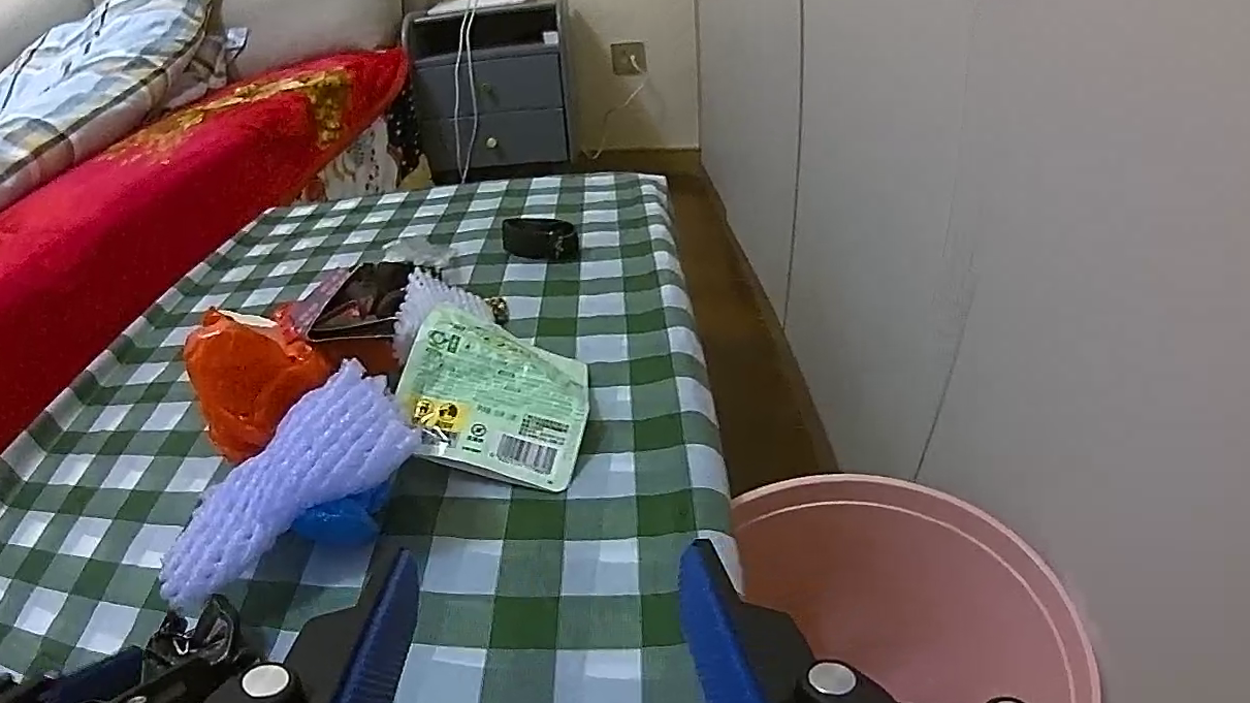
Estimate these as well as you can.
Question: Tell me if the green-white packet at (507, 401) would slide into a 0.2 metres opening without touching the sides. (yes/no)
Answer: yes

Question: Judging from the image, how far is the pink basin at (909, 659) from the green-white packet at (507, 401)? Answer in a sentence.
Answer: In the real scene, the pink basin at (909, 659) and the green-white packet at (507, 401) are separated by 0.318 metres, point to point.

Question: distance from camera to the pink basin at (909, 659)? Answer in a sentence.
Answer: In this image, the depth of the pink basin at (909, 659) is roughly 0.352 metres.

